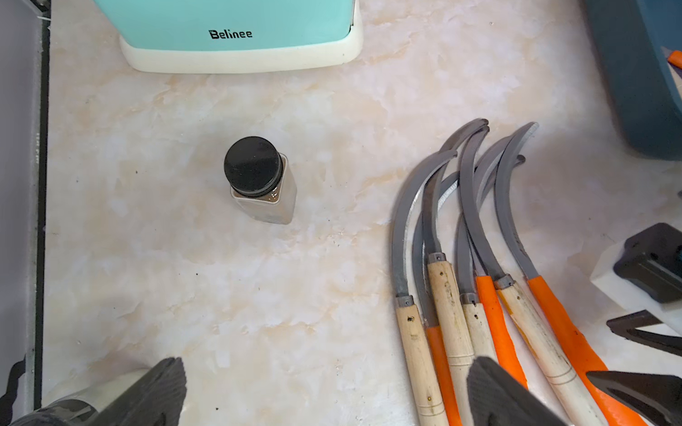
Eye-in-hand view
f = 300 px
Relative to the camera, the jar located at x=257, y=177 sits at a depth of 0.219 meters.
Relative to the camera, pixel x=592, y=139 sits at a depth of 0.358 meters.
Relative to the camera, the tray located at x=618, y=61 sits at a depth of 0.345 meters.
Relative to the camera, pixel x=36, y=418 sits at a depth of 0.172 meters.
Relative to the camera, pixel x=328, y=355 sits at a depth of 0.290 meters.
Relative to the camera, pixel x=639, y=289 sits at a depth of 0.200 meters.
